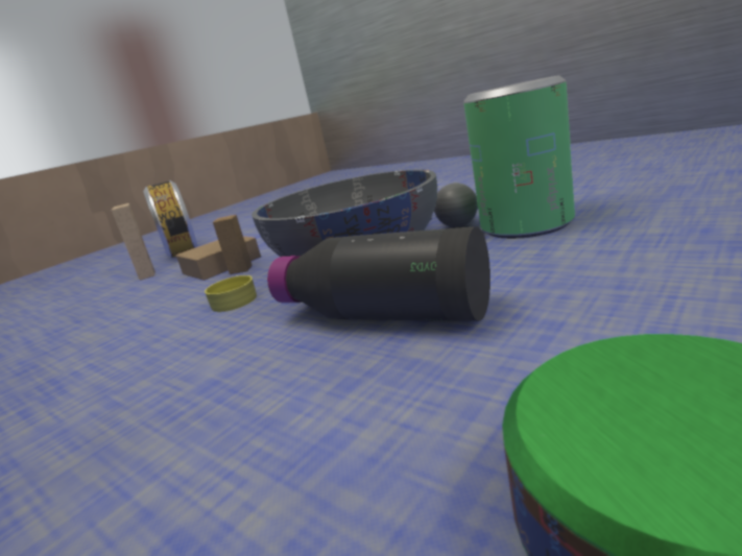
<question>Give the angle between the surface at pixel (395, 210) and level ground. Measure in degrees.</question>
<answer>about 83 degrees</answer>
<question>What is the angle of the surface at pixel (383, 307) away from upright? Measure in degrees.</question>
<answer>about 20 degrees</answer>
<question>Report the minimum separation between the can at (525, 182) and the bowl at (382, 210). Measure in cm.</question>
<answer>about 3 centimetres</answer>
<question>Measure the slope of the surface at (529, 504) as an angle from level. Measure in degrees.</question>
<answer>about 90 degrees</answer>
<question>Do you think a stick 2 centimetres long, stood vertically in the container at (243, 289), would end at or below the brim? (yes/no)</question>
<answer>no</answer>
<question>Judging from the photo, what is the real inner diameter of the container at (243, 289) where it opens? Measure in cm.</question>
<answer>about 3 centimetres</answer>
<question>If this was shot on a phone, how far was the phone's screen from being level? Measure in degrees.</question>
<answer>about 70 degrees</answer>
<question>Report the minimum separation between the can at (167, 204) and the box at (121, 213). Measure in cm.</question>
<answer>about 2 centimetres</answer>
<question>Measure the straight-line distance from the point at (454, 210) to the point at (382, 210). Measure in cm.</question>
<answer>about 11 centimetres</answer>
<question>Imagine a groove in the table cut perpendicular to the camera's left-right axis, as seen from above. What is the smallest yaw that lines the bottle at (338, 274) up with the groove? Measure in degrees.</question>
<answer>about 60 degrees</answer>
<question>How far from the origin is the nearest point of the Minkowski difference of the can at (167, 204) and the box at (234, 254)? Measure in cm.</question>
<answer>about 11 centimetres</answer>
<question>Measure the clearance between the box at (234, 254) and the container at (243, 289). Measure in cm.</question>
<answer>about 6 centimetres</answer>
